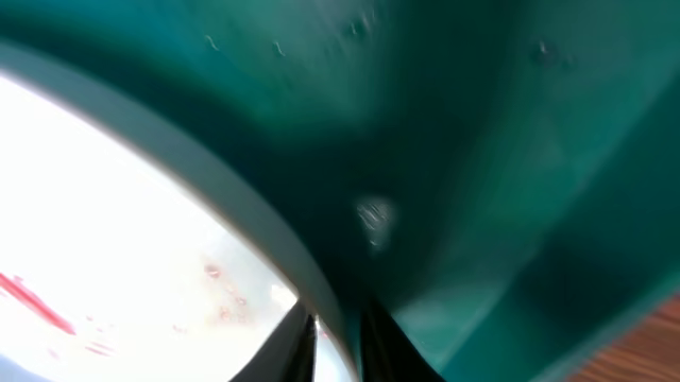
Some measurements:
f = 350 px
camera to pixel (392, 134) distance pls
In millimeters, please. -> 68
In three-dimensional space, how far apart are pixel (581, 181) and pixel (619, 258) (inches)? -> 0.9
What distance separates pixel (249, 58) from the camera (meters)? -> 0.064
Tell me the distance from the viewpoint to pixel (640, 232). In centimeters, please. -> 6.9
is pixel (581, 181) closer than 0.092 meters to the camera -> Yes
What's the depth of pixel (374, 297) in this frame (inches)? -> 3.7
